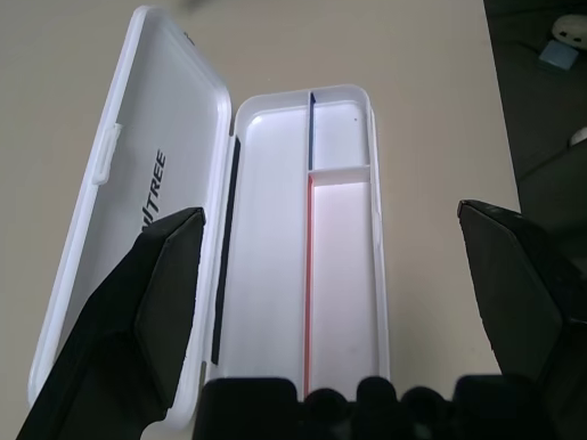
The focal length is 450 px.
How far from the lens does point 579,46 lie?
110.1cm

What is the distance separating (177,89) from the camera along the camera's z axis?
237 millimetres

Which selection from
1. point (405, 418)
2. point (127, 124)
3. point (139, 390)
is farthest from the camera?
point (127, 124)

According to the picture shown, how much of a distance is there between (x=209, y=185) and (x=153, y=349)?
17.8 centimetres

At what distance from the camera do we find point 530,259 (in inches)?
3.41

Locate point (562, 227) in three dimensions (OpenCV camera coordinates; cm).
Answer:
(24.5, 0.7, 40.4)

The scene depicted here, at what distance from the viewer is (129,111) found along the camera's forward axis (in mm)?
197

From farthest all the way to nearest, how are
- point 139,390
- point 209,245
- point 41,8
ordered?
point 41,8 → point 209,245 → point 139,390

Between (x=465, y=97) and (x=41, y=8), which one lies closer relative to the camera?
(x=465, y=97)

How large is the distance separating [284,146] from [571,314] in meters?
0.216

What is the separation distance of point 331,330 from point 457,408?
16.2 cm

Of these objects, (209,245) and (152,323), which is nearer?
(152,323)

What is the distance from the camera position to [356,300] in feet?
0.739

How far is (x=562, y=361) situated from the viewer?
7.7 cm

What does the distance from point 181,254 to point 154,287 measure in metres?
0.018

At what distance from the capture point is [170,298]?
9.5 centimetres

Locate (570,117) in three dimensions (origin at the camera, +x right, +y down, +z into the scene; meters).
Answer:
(0.667, -0.246, 1.056)

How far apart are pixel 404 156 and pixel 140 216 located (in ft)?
0.488

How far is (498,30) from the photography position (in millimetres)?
1211

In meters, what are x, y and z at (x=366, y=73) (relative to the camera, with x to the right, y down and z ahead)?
(0.048, -0.097, 0.292)

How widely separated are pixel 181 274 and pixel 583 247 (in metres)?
0.435

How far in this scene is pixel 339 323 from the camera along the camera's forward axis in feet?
0.730

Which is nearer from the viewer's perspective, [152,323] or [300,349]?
[152,323]
